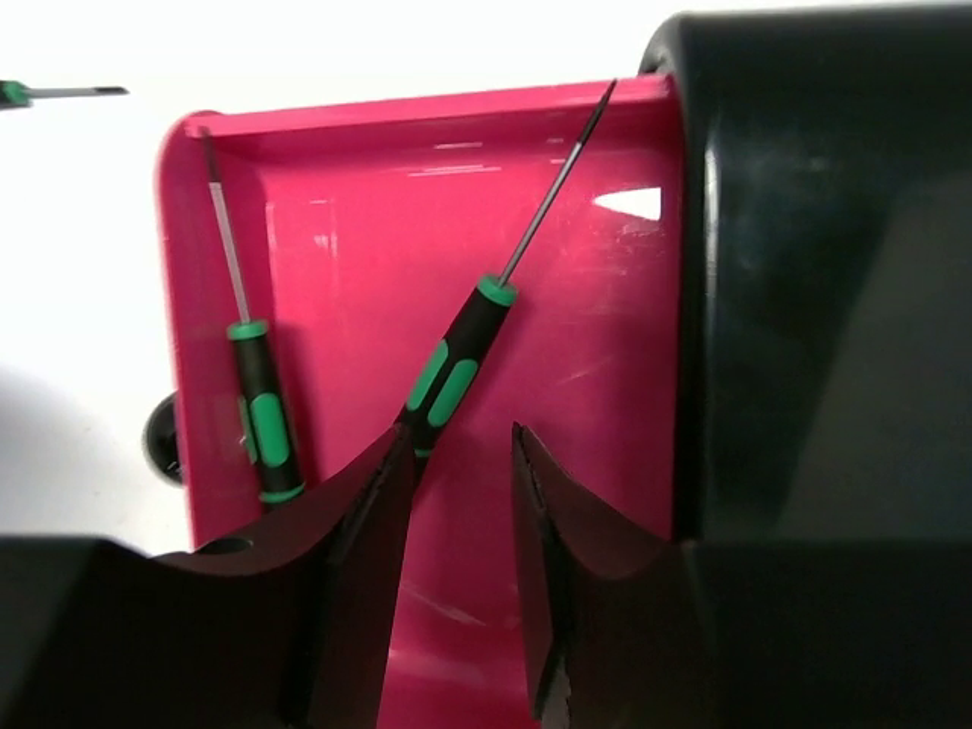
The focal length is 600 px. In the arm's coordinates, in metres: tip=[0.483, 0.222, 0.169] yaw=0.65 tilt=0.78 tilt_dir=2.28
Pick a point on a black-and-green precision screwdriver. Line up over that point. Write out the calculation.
Black-and-green precision screwdriver: pixel (453, 365)
Going straight down, the gripper lands at: (468, 423)
Offset right in the picture: about -0.002 m
Offset up in the picture: about 0.019 m
Picture right, in the arm's axes = (cos(yaw), sin(yaw)) = (cos(0.65), sin(0.65)) = (0.796, 0.605)
Picture up, in the arm's axes = (-sin(yaw), cos(yaw)) = (-0.605, 0.796)
Move = offset right * picture right + offset up * picture up = -0.002 * (0.796, 0.605) + 0.019 * (-0.605, 0.796) = (-0.013, 0.014) m
Target = tip + move = (0.483, 0.222) + (-0.013, 0.014) = (0.470, 0.236) m
Distance to move = sqrt((-0.013)^2 + 0.014^2) = 0.019 m
Lined up before the move (within 0.02 m)? 0.019 < 0.02, so yes
